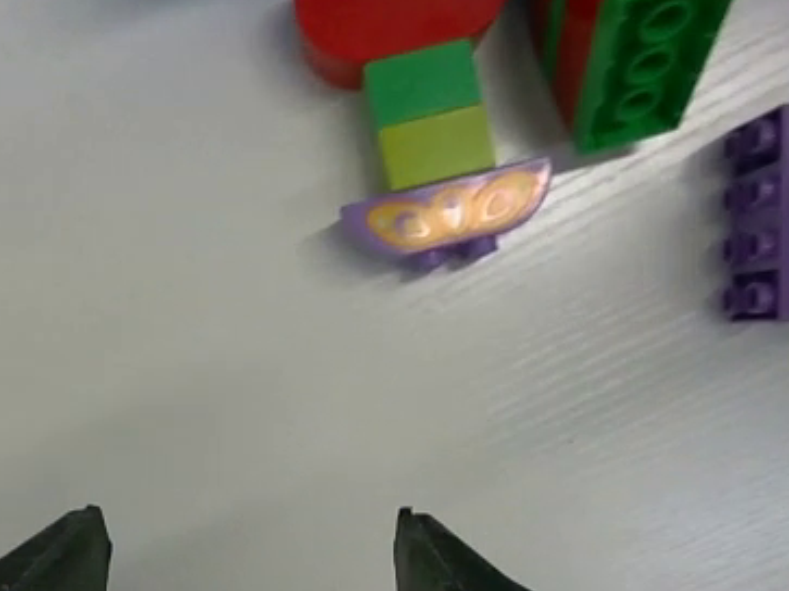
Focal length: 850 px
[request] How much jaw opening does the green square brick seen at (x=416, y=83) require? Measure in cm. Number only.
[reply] 1.9
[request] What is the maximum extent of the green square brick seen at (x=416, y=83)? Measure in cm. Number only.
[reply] 3.2
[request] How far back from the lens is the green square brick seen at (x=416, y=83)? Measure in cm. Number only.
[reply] 24.7
